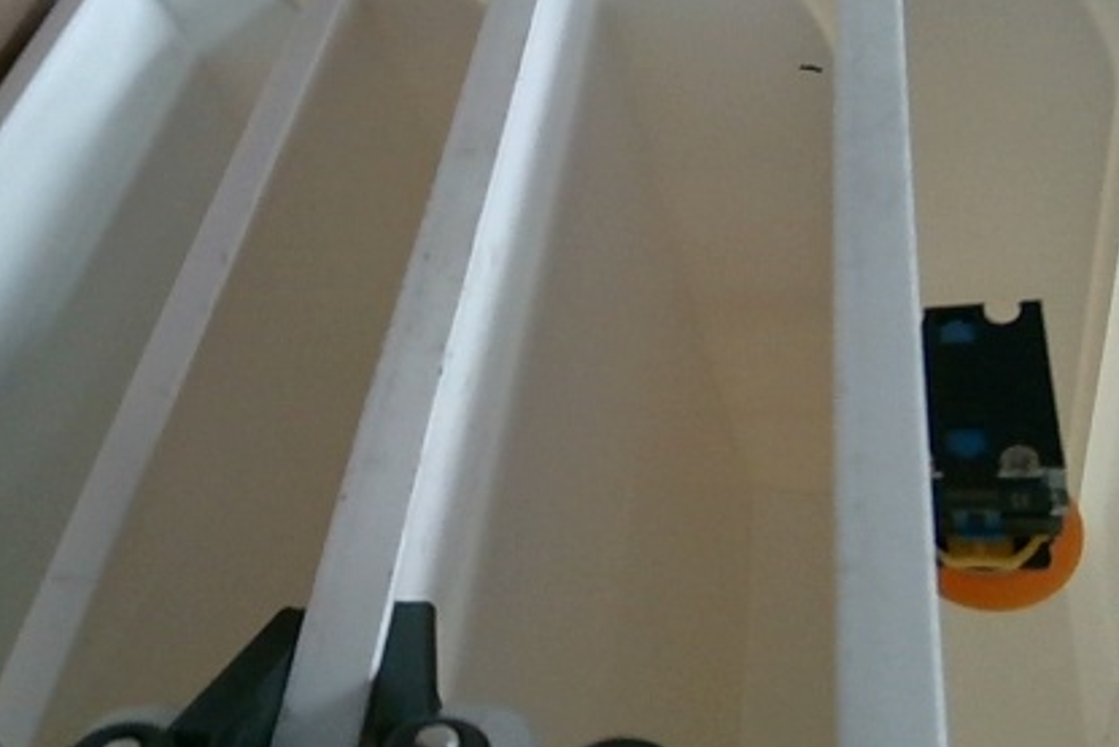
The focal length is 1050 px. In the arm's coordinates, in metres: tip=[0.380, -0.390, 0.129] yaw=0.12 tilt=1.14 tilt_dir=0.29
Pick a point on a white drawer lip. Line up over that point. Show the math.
White drawer lip: at (430, 338)
Spot straight below the gripper: (72, 626)
Error right in the picture ~ 0.010 m
Error up in the picture ~ 0.050 m
Picture right, in the arm's axes = (cos(yaw), sin(yaw)) = (cos(0.12), sin(0.12)) = (0.993, 0.120)
Picture up, in the arm's axes = (-sin(yaw), cos(yaw)) = (-0.120, 0.993)
Move = error right * picture right + error up * picture up = 0.010 * (0.993, 0.120) + 0.050 * (-0.120, 0.993) = (0.004, 0.051) m
Target = tip + move = (0.380, -0.390) + (0.004, 0.051) = (0.384, -0.339) m
Distance to move = sqrt(0.004**2 + 0.051**2) = 0.051 m
Lined up before the move (within 0.02 m)? 0.051 >= 0.02, so no
